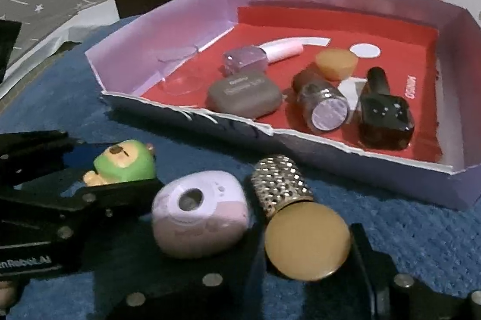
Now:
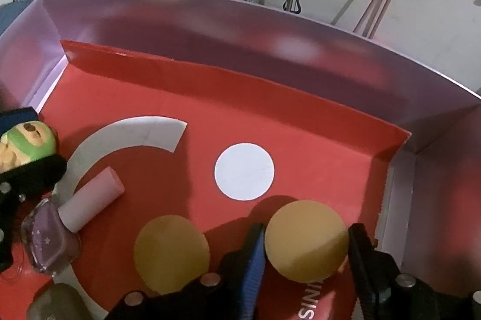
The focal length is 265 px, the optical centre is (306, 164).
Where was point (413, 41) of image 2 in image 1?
hidden
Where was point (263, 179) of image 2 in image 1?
[375, 52]
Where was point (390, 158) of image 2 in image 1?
[435, 48]
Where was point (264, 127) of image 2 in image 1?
[371, 39]
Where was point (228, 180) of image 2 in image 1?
[358, 52]
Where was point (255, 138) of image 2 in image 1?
[367, 42]
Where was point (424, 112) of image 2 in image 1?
[442, 20]
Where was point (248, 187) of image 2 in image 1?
[369, 54]
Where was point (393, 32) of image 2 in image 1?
hidden
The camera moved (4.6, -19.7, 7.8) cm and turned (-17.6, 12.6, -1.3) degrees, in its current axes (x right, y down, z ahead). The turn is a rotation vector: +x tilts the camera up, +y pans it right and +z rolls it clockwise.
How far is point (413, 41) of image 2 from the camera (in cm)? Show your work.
Match in image 1: hidden, so can't triangulate
Depth by eye ≈ 110.4 cm
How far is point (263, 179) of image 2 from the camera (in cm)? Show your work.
Match in image 1: (375, 52)
Lens distortion: too large to triangulate
Depth by eye ≈ 13.8 cm
